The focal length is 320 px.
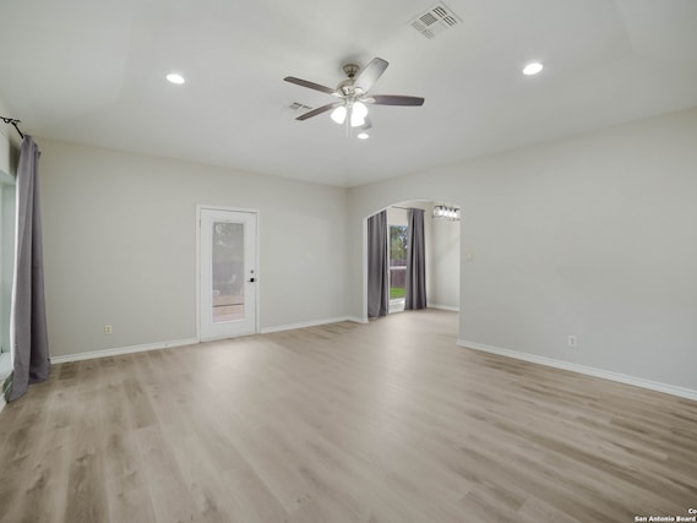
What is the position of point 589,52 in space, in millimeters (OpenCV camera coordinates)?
(1838, -1594, 2465)

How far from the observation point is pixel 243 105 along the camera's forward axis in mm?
3350

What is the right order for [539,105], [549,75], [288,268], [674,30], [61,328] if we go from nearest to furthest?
[674,30], [549,75], [539,105], [61,328], [288,268]

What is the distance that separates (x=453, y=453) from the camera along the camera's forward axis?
2.19m

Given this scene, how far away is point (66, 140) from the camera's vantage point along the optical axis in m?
4.01

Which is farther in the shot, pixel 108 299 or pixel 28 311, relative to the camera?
pixel 108 299

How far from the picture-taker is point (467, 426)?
254 centimetres

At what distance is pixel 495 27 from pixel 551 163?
7.76 ft

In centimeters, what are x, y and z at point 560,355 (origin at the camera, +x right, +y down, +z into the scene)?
(257, 115, 393)

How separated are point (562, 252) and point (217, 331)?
5.05 meters

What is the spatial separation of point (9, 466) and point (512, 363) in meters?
4.71

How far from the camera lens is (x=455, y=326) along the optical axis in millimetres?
6292

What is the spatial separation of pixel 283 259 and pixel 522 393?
4244mm

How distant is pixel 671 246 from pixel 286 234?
518cm

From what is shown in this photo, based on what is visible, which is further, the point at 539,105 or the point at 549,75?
the point at 539,105

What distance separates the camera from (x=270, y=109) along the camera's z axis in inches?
135

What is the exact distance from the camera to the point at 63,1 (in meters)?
1.94

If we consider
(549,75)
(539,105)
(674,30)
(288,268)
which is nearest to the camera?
(674,30)

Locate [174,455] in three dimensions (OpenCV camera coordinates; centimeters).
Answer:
(-118, 131, 218)

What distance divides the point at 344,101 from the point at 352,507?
9.35ft

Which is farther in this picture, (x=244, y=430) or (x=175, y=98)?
(x=175, y=98)

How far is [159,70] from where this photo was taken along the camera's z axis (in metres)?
2.72

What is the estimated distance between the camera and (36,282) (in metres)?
3.41
